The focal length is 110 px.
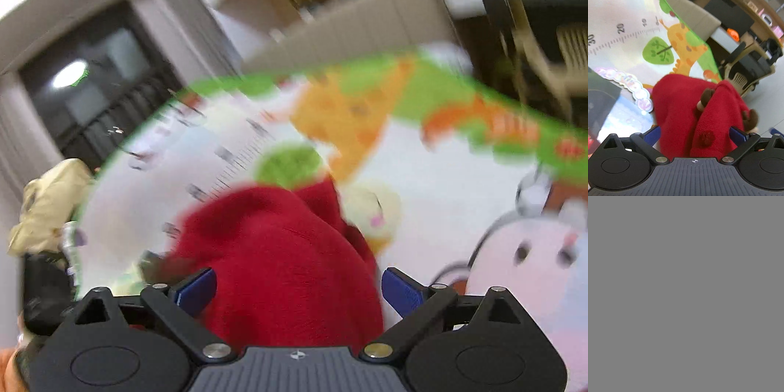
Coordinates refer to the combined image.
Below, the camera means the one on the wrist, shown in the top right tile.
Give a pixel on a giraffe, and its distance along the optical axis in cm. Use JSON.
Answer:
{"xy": [682, 44], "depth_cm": 52.0}

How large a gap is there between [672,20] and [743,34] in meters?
1.319

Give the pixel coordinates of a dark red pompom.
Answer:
(706, 138)

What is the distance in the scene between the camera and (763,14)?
41.61 inches

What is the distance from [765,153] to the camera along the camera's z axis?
0.055m

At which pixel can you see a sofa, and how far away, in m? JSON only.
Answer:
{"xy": [700, 18], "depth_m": 0.989}

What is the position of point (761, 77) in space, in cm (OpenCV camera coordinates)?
(81.8, -23.4, 102.2)

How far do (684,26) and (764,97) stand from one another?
46.43 inches

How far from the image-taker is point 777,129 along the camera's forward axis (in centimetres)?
74.7

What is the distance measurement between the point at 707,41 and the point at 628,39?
1169mm

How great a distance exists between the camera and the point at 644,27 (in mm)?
317

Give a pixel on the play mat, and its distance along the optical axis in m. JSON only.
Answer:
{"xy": [619, 50], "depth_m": 0.258}

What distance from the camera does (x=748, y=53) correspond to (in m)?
0.842

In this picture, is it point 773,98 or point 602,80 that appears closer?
point 602,80

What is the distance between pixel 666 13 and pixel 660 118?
1.640ft

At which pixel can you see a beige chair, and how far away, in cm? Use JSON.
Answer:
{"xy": [739, 80], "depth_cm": 105.0}

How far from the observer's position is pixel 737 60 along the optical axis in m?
0.899

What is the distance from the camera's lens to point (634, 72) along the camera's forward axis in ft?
0.896

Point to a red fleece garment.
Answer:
[679,108]

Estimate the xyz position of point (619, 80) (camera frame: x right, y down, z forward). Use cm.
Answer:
(-15.1, -3.9, 22.4)

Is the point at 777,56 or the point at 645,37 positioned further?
the point at 777,56

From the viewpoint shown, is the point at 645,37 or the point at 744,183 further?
the point at 645,37

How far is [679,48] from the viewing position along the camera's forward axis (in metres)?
0.496
